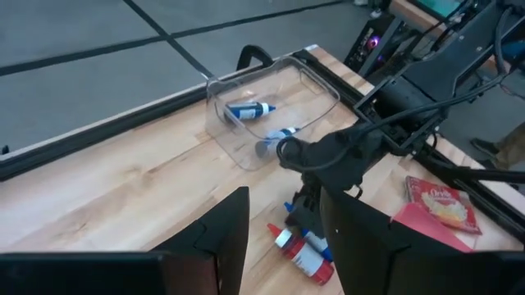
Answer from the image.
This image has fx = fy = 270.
[request] If you read the image row by row starting at the top edge, which of the red bottle at [299, 252] or the blue-capped bottle at [265, 146] comes up first?
[A] the blue-capped bottle
[B] the red bottle
[reply] [A]
[request] In a left-right flipped copy of this image, is the gripper to the right or left of the red bottle at [299, 252]?
[A] left
[B] right
[reply] [B]
[request] Which direction, left or right, in the camera's frame, would you tell someone to slide the gripper so it sits level with the red bottle at [299, 252] side to side?
[A] left
[B] right
[reply] [B]
